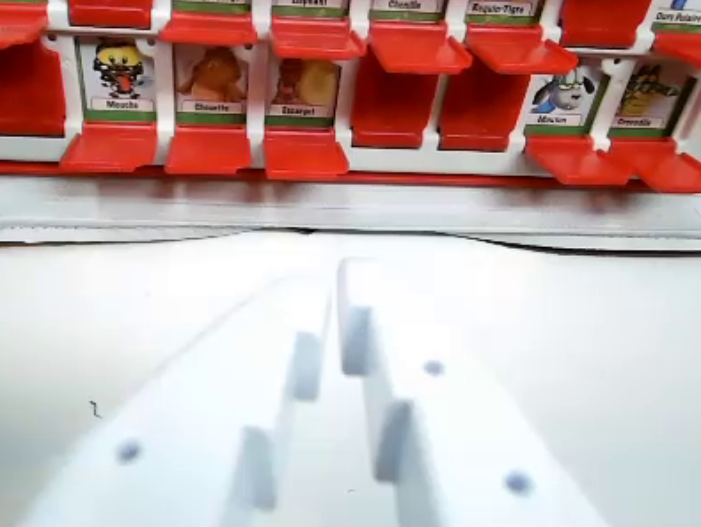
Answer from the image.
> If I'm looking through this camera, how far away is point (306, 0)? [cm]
19.6 cm
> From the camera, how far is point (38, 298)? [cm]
22.5 cm
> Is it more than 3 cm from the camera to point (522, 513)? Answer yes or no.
yes
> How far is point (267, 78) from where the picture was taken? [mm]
208 mm
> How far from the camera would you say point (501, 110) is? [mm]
226 mm
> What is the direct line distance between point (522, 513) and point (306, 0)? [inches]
7.0 in
